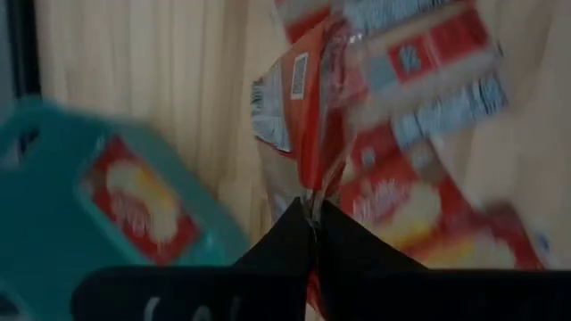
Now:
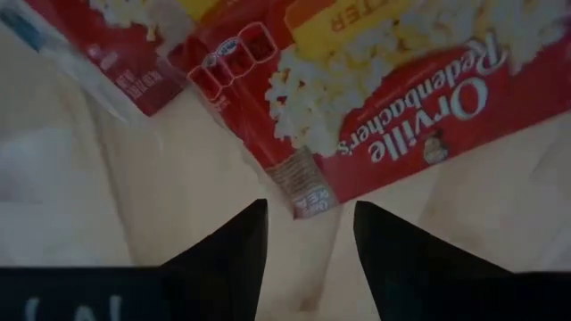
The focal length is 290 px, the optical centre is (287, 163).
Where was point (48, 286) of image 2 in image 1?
on the gripper
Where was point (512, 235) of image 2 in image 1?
out of view
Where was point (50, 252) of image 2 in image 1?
out of view
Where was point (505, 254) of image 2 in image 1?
out of view
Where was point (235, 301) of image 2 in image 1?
on the gripper
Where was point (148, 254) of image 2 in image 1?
out of view
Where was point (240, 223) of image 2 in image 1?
on the gripper
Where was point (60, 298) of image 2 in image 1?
on the gripper
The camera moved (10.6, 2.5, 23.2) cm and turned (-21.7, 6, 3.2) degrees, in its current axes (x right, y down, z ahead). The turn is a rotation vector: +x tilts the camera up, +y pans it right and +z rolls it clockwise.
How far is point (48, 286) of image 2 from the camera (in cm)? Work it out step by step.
Same point in image 1: it moves with the camera, so can't triangulate
Depth by eye ≈ 3.3 cm
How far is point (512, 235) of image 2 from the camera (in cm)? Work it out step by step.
Same point in image 1: out of view, so can't triangulate
Depth by eye ≈ 16.8 cm
